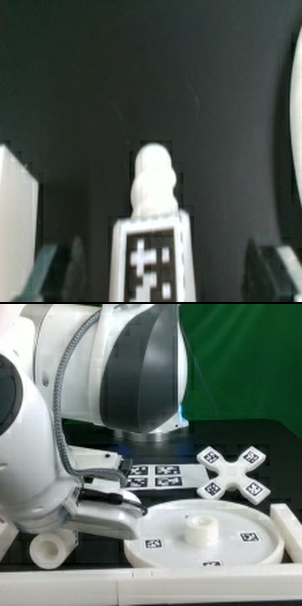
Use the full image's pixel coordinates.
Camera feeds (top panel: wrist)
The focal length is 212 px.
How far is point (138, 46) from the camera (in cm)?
15.9
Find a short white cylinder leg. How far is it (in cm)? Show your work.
Pixel: (154, 202)
Opposite edges: (116, 223), (188, 223)
Size in pixels = 188 − 116 = 72 px
Actual size ≈ 2.9 cm
Distance = focal length × actual size ÷ size in pixels = 212 × 2.9 ÷ 72 = 8.5 cm
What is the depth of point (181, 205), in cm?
12.2
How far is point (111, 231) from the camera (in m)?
0.12
